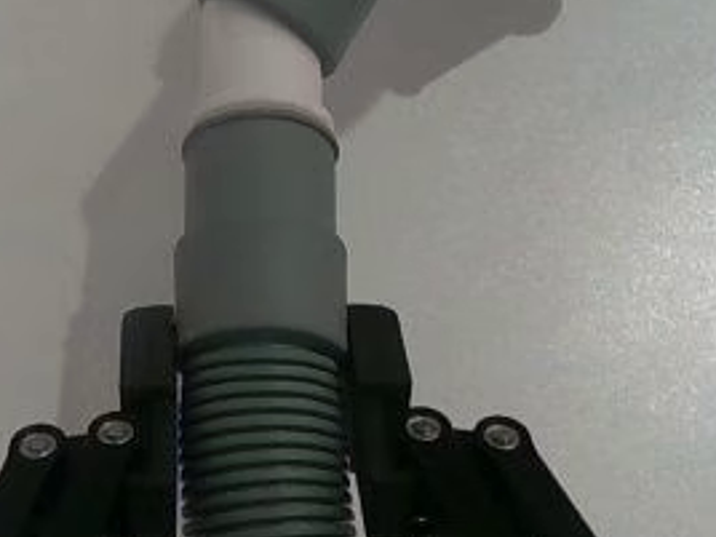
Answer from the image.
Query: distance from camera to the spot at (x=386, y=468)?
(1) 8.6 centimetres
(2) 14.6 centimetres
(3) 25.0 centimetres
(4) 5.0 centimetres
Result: 2
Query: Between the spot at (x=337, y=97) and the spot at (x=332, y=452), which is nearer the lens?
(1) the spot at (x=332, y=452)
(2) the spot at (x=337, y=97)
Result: 1
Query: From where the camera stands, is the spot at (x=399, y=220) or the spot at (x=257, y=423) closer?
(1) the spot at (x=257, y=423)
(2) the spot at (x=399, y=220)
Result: 1
